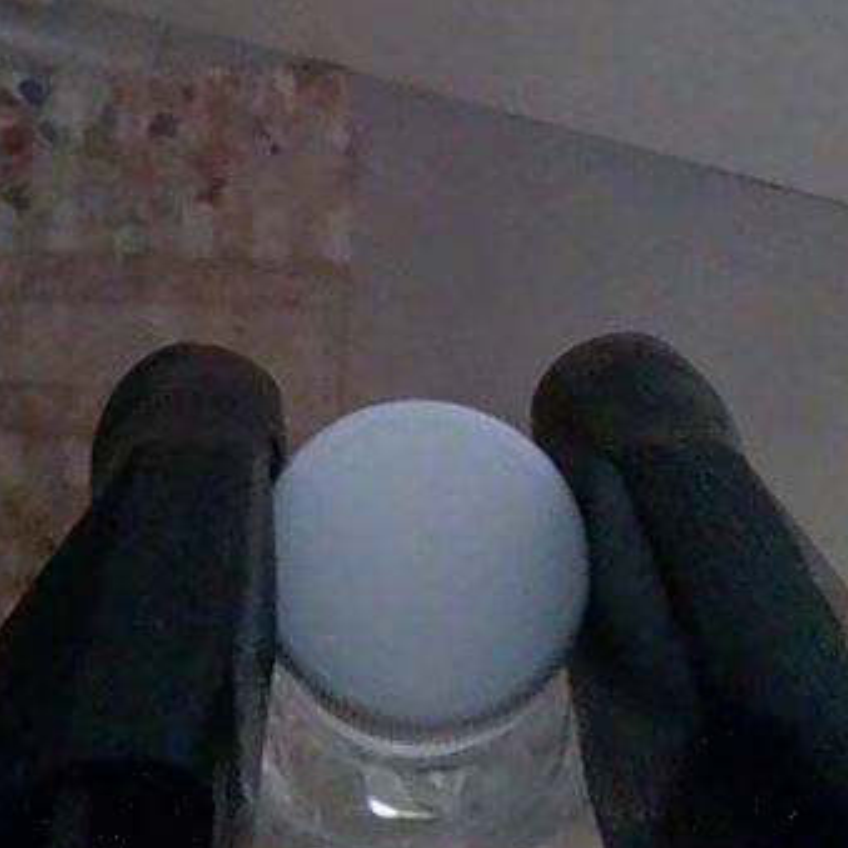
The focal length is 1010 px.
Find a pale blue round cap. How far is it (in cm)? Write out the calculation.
Position in the image: (429, 571)
Endpoints: (431, 401), (431, 729)
Apparent size = 729 - 401 = 328 px
Real size: about 2.6 cm
Distance = focal length * real size / apparent size = 1010 * 2.6 / 328 = 8.0 cm
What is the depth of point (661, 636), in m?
0.063
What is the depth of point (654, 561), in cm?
6.8
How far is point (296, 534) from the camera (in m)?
0.079
